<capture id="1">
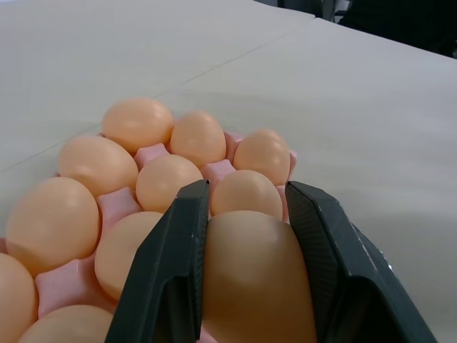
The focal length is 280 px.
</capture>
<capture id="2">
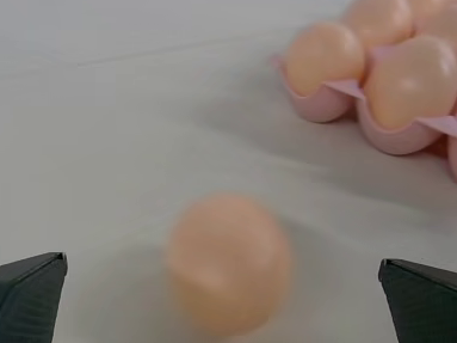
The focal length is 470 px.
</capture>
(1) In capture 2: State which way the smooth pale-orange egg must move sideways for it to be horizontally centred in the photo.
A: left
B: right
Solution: A
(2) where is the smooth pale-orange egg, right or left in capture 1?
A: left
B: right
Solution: A
